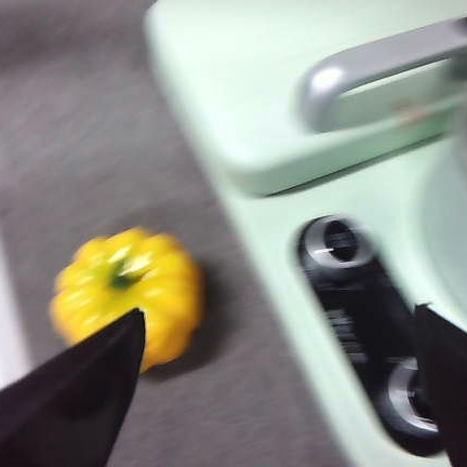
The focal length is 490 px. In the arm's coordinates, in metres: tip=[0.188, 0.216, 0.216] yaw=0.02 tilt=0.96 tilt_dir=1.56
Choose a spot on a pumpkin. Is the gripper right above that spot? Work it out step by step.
Pumpkin: at (128, 291)
Spot straight below the gripper: (262, 443)
Offset right in the image ≈ -0.077 m
Offset up in the image ≈ 0.068 m
Image right, in the arm's axes = (cos(yaw), sin(yaw)) = (cos(0.02), sin(0.02)) = (1.000, 0.020)
Image up, in the arm's axes = (-sin(yaw), cos(yaw)) = (-0.020, 1.000)
Move = offset right × image right + offset up × image up = -0.077 × (1.000, 0.020) + 0.068 × (-0.020, 1.000) = (-0.078, 0.066) m
Goal = tip + move = (0.188, 0.216) + (-0.078, 0.066) = (0.110, 0.282) m
Length of the move = √((-0.078)² + 0.066²) = 0.102 m
Lined up (within 0.02 m)? 0.102 ≥ 0.02, so no
